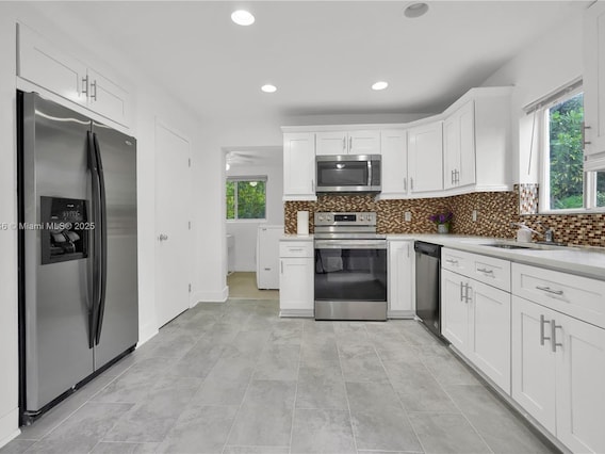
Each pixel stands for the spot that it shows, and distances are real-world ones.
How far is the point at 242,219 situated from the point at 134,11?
16.1 ft

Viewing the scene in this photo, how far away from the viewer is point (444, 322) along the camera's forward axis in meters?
2.57

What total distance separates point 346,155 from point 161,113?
205cm

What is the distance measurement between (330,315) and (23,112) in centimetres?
293

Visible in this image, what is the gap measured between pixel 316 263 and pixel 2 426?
251cm

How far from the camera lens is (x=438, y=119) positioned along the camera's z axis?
10.9ft

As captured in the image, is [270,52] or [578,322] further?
[270,52]

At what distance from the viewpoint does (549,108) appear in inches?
93.1

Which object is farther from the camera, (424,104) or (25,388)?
(424,104)

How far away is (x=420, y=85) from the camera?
10.1ft

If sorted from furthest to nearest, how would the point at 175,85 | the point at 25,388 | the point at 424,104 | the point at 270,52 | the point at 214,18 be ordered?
the point at 424,104, the point at 175,85, the point at 270,52, the point at 214,18, the point at 25,388

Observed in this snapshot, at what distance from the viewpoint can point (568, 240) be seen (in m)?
2.09

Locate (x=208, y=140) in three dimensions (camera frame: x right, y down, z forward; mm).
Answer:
(-1275, -1174, 4041)

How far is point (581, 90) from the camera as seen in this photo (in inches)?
81.1

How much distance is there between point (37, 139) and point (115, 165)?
0.64 meters

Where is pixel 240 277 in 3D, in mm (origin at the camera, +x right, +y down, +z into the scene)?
(-1230, 999, 5905)

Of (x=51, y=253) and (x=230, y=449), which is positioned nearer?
(x=230, y=449)

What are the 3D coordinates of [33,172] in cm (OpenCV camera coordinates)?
(-141, -29, 156)

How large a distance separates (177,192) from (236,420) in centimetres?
251

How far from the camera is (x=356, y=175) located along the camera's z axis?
3546 mm

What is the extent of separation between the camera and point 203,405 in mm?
1746

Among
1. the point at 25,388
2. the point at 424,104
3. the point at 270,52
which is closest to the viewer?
the point at 25,388

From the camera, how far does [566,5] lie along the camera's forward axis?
1.93 metres
